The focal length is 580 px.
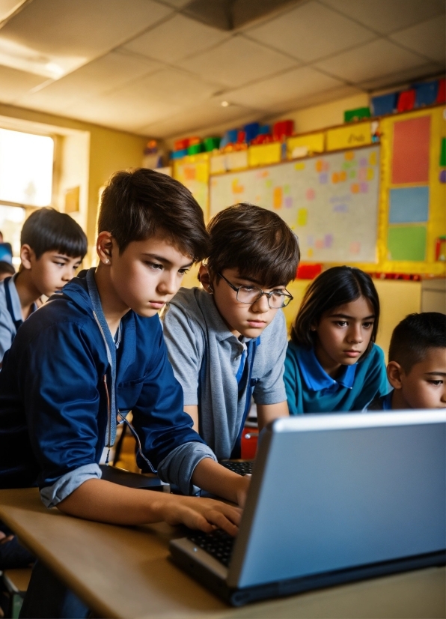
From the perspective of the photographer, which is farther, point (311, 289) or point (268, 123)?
point (268, 123)

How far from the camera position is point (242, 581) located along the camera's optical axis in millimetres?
583

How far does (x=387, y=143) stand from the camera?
12.2ft

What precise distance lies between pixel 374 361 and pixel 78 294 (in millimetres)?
1047

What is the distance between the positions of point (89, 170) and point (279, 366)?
13.9 ft

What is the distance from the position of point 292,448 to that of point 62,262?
185 centimetres

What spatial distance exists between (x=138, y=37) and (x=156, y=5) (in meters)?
0.40

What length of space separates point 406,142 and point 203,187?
78.6 inches

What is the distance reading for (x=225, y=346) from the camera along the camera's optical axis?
142cm

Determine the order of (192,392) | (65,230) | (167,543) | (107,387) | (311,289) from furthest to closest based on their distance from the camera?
(65,230) → (311,289) → (192,392) → (107,387) → (167,543)

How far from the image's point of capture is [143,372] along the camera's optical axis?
1.11m

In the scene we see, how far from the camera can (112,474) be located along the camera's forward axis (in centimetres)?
105

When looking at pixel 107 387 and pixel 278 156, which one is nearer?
pixel 107 387

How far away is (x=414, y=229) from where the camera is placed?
3.60m

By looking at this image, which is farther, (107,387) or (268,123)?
(268,123)

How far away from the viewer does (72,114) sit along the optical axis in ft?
16.4

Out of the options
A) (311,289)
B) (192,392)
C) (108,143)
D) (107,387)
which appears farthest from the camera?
(108,143)

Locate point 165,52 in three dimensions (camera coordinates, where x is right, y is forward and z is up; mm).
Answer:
(-347, 3494, 1536)

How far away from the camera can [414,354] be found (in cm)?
154

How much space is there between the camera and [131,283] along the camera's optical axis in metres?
1.01

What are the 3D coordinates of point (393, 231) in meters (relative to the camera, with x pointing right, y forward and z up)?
(1.09, 3.72, 0.49)

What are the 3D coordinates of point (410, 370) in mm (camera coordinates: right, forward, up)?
(496, 1544, -161)

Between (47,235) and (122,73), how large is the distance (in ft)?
6.90
